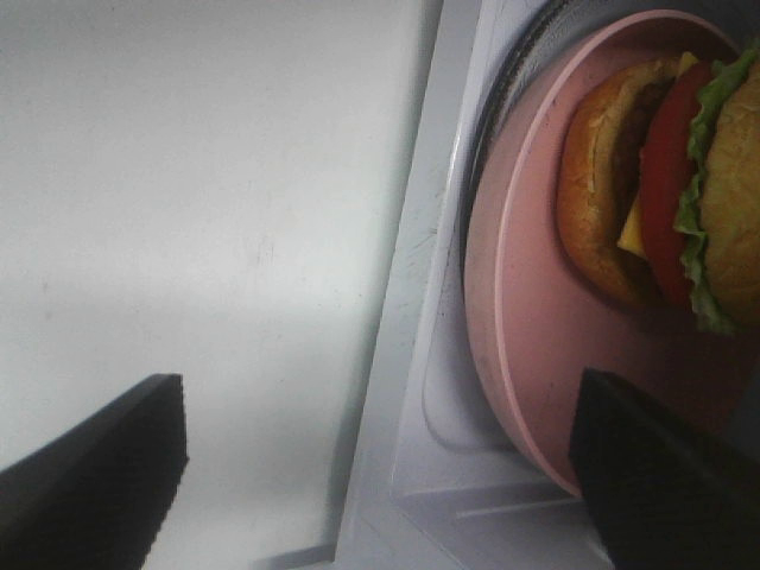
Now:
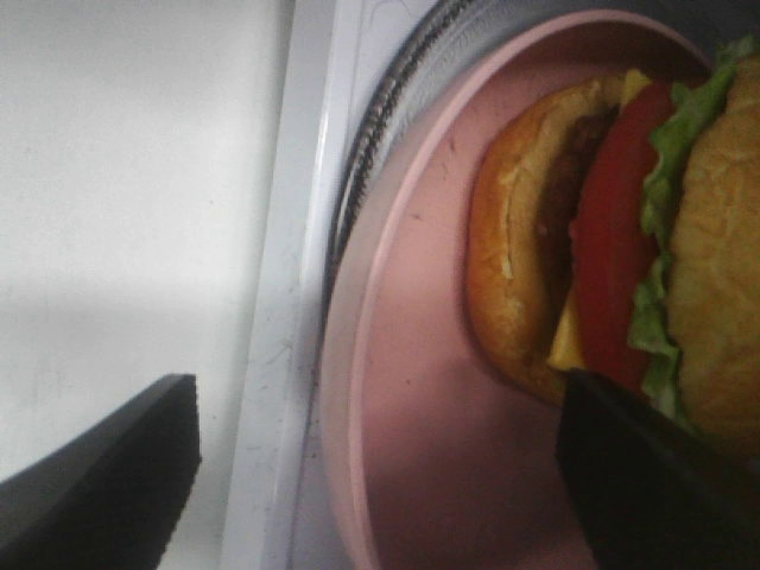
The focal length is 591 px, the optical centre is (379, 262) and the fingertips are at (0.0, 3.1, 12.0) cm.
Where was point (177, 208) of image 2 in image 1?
[348, 139]
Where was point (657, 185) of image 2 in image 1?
[699, 127]
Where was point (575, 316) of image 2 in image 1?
[639, 212]
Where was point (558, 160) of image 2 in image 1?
[631, 113]
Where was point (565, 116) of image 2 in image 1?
[637, 83]
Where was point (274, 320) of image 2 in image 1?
[421, 217]
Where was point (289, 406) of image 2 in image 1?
[433, 273]
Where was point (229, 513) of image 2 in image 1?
[377, 356]
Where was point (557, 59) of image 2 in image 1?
[631, 45]
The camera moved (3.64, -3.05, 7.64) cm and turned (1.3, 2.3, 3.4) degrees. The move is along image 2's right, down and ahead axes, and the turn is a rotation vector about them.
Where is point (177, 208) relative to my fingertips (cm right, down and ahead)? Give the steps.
In image 1: (348, 139)
Lens distortion: small
Without the rotation = (348, 139) rotated by (-1.3, -2.3, -3.4) degrees = (318, 155)
Shift in x = 318 - 177 = 141 px
Pixels from centre = 318 - 379 = -61 px
Depth = (focal length * move right - pixels from centre * move ahead) / shift = (591 * 3.64 - (-61) * 7.64) / 141 = (2151.24 - (-466.04)) / 141 = 2617.28 / 141 = 18.6 cm
Right of the camera = (x - centre x) * depth / focal length = (177 - 379) * 18.6 / 591 = -6.4 cm
Down from the camera = (y - centre y) * depth / focal length = (208 - 262) * 18.6 / 591 = -1.7 cm
Offset = (right, down, depth) - fingertips = (-6.4, -1.7, 18.6) - (0.0, 3.1, 12.0) = (-6.4, -4.8, 6.6) cm
If I closed now, would that point be between the fingertips? no
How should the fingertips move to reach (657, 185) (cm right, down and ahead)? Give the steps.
In image 1: (699, 127)
Lens distortion: small
Without the rotation = (699, 127) rotated by (-1.3, -2.3, -3.4) degrees = (660, 126)
Shift in y = 126 - 185 = -59 px
Pixels from centre = 126 - 262 = -136 px
Depth = (focal length * move down - pixels from centre * move ahead) / shift = (591 * (-3.05) - (-136) * 7.64) / (-59) = (-1802.55 - (-1039.04)) / (-59) = -763.51 / (-59) = 12.9 cm
Right of the camera = (x - centre x) * depth / focal length = (657 - 379) * 12.9 / 591 = 6.1 cm
Down from the camera = (y - centre y) * depth / focal length = (185 - 262) * 12.9 / 591 = -1.7 cm
Offset = (right, down, depth) - fingertips = (6.1, -1.7, 12.9) - (0.0, 3.1, 12.0) = (6.1, -4.8, 0.9) cm
If I closed now, would that point be between the fingertips? no
